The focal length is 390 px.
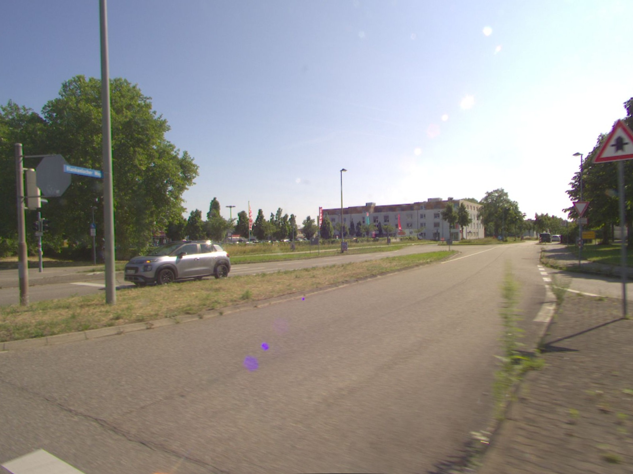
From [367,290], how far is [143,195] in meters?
30.1

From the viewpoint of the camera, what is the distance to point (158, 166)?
36.1 meters

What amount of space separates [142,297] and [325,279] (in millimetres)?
6212

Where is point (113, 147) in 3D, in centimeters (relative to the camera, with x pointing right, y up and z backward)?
(-469, 201, -937)

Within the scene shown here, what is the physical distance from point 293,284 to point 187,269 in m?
4.61

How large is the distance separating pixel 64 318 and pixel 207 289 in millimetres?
4738

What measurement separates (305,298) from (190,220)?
243 feet

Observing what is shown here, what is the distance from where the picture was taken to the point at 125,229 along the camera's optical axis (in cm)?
4099

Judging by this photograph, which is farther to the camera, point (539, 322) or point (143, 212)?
point (143, 212)

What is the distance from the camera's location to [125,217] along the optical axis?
37154 millimetres

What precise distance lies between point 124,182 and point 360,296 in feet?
97.9

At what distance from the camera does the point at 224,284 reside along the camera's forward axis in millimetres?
12864

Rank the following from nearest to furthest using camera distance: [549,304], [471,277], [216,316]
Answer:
[216,316], [549,304], [471,277]

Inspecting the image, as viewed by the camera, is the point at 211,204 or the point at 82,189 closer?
the point at 82,189

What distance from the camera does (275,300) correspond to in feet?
32.5

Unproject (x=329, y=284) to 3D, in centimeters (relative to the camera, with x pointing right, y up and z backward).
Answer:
(45, -151, -1263)

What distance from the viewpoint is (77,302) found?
9.48 meters

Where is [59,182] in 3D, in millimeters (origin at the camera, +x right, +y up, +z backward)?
(-5716, 1171, -9048)

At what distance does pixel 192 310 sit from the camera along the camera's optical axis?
815 cm

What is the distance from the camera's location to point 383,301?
9.70m

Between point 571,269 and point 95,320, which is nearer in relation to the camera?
point 95,320

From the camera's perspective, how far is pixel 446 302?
9.49 metres

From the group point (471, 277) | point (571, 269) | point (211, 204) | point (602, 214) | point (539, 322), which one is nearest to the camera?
point (539, 322)
